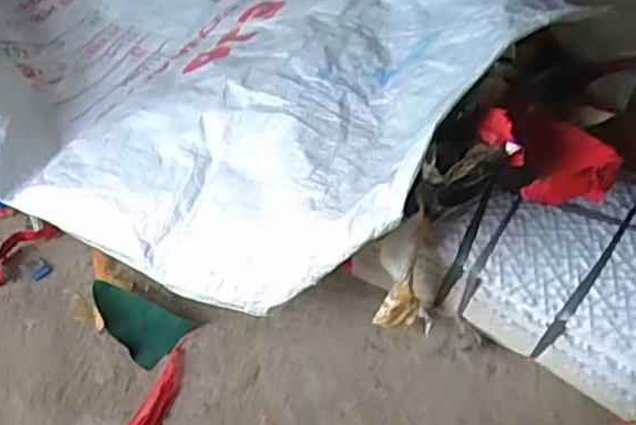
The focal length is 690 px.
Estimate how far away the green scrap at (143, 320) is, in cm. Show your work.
Edges: (94, 280), (191, 331)
Real size ~ 9.8 cm
Apparent size = sqrt((191 - 94)**2 + (331 - 280)**2) = 110 px
Distance = focal length * real size / apparent size = 690 * 9.8 / 110 = 61.5 cm
